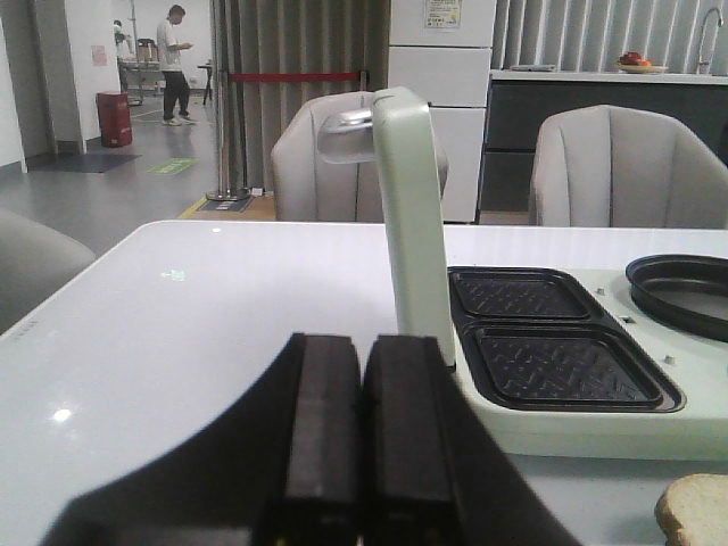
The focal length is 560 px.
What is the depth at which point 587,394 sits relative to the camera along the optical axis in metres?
0.385

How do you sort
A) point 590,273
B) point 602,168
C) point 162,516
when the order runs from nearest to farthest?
point 162,516 < point 590,273 < point 602,168

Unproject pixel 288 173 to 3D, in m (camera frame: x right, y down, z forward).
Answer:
(-0.213, -0.206, 1.543)

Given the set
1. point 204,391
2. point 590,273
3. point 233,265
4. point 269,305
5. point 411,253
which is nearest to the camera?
point 411,253

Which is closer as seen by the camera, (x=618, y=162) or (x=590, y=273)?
(x=590, y=273)

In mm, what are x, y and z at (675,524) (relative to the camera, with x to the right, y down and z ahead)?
(164, 146, 296)

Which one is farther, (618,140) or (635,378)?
(618,140)

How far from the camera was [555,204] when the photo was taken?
130.6cm

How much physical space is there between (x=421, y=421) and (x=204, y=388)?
1.389ft

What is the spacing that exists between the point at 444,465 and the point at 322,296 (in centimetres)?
58.4

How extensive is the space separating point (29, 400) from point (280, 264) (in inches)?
13.92

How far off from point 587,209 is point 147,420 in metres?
1.195

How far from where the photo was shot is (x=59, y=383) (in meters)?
0.474

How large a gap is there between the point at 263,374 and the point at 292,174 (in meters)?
1.480

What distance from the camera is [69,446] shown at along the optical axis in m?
0.400

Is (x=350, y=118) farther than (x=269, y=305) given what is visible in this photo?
No

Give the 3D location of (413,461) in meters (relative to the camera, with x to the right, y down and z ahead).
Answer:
(0.007, 0.029, 0.077)

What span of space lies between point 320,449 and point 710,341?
0.467 meters

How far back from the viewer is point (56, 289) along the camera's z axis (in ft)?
2.315

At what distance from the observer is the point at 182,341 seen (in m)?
0.547

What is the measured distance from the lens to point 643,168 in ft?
4.474

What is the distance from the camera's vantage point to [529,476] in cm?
38.3

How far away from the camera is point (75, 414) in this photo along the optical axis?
434 millimetres
